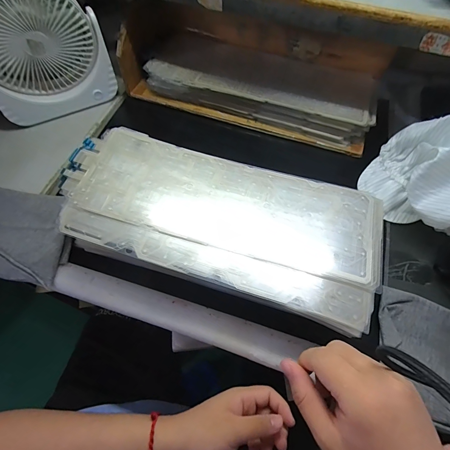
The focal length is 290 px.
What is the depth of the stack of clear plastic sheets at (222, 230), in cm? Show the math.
Opposite edges: (64, 172), (379, 286)
Actual span ≈ 39.6 cm
Apparent span = √((379 - 64)² + (286 - 172)²) = 335 px
Distance = focal length × actual span / apparent span = 290 × 39.6 / 335 = 34.3 cm
